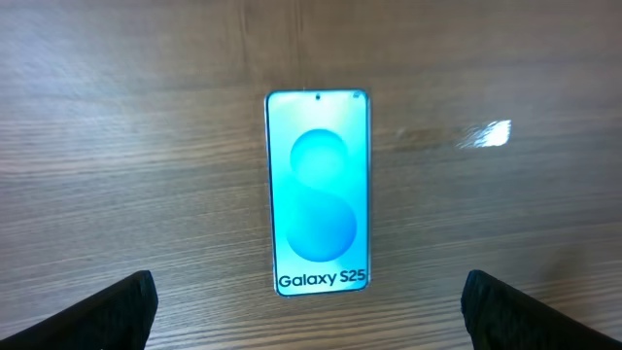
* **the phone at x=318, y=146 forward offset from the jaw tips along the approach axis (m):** 0.127
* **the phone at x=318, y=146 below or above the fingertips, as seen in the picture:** above
